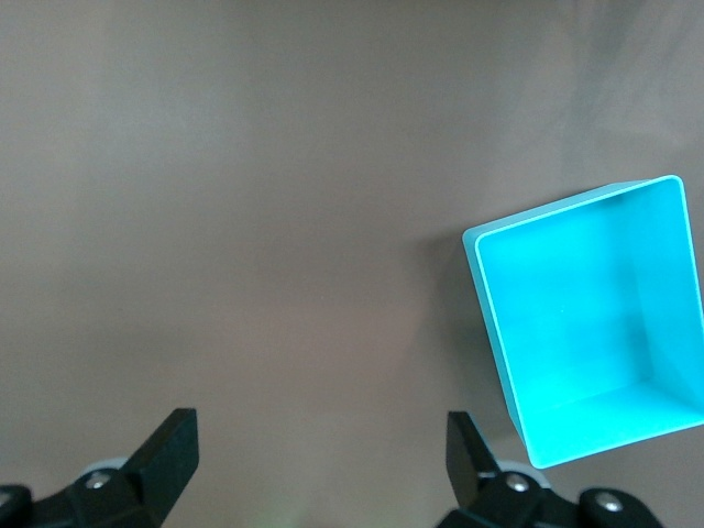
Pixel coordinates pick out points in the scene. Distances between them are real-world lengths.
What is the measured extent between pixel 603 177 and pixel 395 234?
29.0 cm

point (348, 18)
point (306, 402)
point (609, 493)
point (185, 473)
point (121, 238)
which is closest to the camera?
point (609, 493)

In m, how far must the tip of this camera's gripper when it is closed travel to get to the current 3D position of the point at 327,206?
0.435

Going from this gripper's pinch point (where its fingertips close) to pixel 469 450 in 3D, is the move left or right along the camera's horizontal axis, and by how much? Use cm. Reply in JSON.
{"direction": "right", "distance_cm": 4.4}

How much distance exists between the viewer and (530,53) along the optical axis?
21.17 inches

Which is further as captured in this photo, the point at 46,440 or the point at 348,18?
the point at 46,440

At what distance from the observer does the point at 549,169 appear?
56.7cm

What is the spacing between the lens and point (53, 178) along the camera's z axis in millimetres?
564

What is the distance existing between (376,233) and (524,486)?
0.491 m

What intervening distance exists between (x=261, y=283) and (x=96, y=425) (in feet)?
1.121

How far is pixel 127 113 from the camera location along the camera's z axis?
0.548 meters

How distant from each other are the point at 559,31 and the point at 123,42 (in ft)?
1.804

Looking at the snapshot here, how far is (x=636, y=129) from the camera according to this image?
55.8cm

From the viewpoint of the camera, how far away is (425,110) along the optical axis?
0.551m

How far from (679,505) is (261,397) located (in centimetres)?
68.3

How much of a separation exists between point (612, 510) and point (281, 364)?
1.838ft

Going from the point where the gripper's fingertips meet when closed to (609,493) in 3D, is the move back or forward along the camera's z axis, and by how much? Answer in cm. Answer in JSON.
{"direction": "back", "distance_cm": 6.6}

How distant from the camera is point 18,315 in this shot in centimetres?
60.2

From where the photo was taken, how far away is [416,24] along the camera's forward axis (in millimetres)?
530

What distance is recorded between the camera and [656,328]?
23.15 inches

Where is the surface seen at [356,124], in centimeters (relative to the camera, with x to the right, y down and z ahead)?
(0.3, -18.3, 55.3)

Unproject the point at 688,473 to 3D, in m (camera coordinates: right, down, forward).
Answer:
(0.523, 0.326, 0.662)

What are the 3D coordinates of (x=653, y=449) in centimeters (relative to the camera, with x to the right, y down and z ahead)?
(46.4, 28.5, 65.4)

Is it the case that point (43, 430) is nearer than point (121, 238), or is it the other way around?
point (121, 238)

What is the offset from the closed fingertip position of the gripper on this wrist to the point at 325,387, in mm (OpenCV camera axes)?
(-33, 120, 465)

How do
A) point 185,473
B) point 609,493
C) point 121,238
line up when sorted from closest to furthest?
point 609,493 < point 185,473 < point 121,238

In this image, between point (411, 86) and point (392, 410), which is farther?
point (392, 410)
